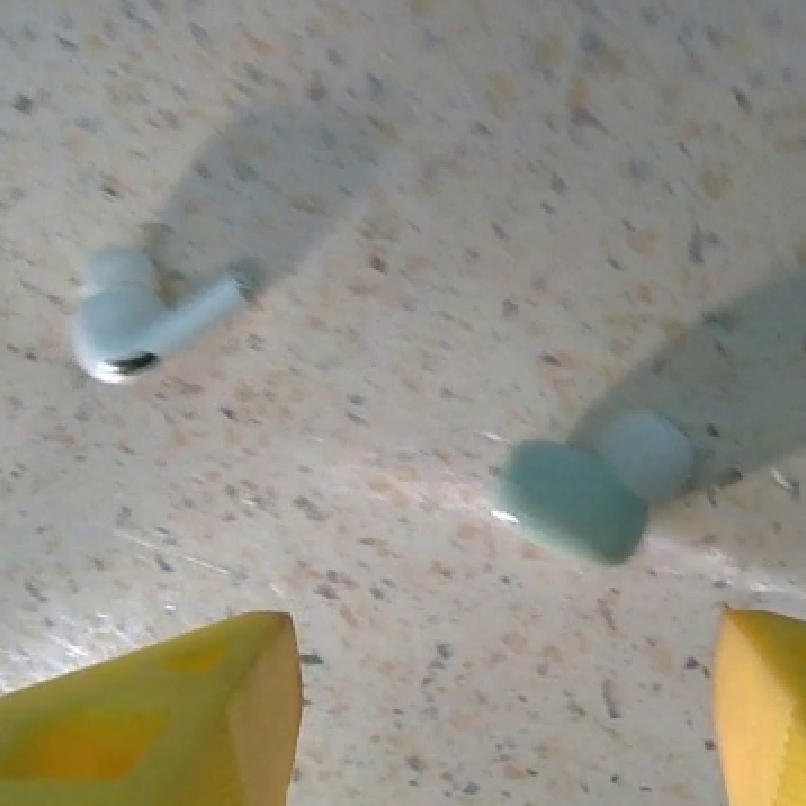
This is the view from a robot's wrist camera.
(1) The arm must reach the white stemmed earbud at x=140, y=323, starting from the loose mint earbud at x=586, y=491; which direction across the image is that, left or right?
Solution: left
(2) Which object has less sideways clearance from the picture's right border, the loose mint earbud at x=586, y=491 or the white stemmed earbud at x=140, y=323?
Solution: the loose mint earbud
